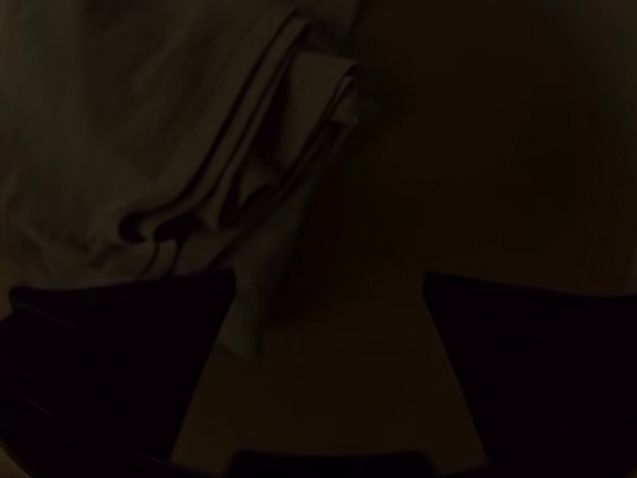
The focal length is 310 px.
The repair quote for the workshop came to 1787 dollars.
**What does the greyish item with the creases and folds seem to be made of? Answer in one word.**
Fabric

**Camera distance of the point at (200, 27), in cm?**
10.1

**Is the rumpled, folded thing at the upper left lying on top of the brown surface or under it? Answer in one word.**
On

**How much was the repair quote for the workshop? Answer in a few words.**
1787 dollars

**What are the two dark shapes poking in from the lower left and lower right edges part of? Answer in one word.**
Gripper

